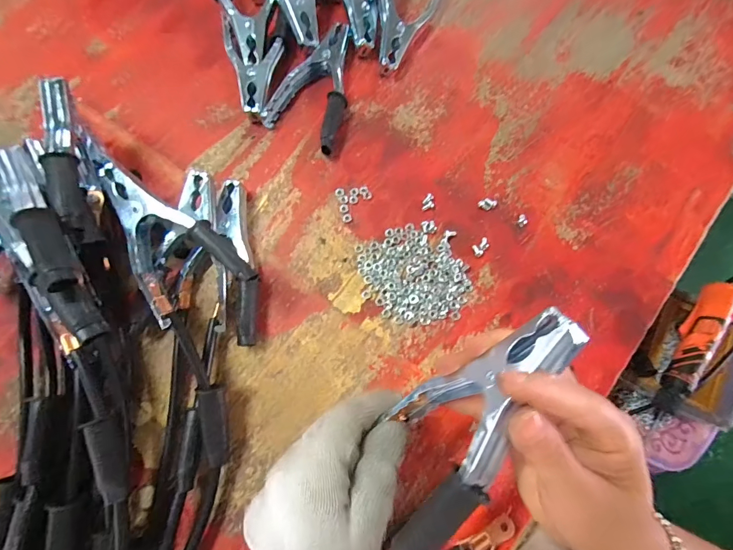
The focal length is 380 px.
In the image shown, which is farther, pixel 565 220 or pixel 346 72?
pixel 346 72

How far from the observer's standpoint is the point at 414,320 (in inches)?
13.35

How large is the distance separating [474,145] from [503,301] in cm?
16.4

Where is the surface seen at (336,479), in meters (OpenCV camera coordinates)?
(-0.016, 0.109, 0.201)

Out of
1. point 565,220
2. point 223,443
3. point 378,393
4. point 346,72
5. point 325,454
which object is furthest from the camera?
point 346,72

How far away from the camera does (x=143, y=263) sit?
0.307m

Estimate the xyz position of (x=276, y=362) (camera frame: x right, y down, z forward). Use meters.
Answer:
(-0.080, 0.077, 0.331)

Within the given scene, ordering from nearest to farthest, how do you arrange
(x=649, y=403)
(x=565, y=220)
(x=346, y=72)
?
1. (x=565, y=220)
2. (x=346, y=72)
3. (x=649, y=403)

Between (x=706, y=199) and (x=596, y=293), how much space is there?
0.155 m

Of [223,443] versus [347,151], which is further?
[347,151]

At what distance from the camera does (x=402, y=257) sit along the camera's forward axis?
35.1cm

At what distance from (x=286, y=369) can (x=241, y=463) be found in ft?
0.269

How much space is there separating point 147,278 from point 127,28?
1.099ft

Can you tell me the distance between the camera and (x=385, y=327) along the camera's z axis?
0.339 m

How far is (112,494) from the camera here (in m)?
0.267

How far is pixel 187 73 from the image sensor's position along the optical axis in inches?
16.28

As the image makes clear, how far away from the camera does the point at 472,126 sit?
0.393 metres

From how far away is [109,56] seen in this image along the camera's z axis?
1.388ft

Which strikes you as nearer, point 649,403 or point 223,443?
point 223,443

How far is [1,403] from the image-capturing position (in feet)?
1.065

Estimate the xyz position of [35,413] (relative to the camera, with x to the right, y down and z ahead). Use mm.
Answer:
(-249, 104, 282)

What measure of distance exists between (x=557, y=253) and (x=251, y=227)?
0.294 metres

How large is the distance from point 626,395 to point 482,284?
45.1 cm
